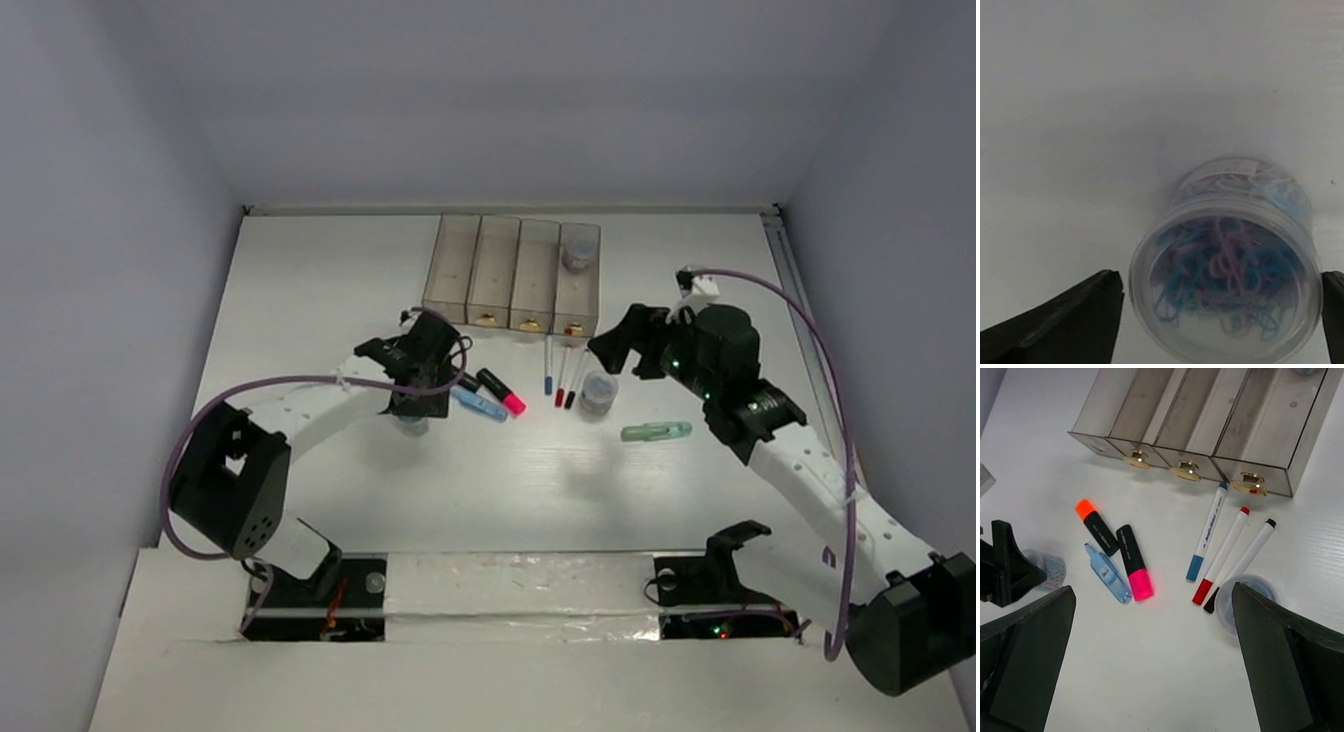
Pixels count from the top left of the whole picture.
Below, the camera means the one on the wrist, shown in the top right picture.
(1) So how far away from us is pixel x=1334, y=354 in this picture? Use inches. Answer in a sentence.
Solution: Looking through the camera, pixel x=1334, y=354 is about 4.6 in away.
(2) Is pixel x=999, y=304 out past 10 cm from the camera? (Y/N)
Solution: Y
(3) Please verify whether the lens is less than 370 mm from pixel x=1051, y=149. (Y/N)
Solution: Y
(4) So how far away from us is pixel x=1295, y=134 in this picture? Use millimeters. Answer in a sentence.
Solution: From where the picture was taken, pixel x=1295, y=134 is about 165 mm away.
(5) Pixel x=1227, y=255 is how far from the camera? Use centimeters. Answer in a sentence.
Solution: Measured from the camera, pixel x=1227, y=255 is 13.4 cm away.
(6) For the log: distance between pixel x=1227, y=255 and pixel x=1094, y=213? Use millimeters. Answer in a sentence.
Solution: The segment joining pixel x=1227, y=255 and pixel x=1094, y=213 has a length of 80 mm.
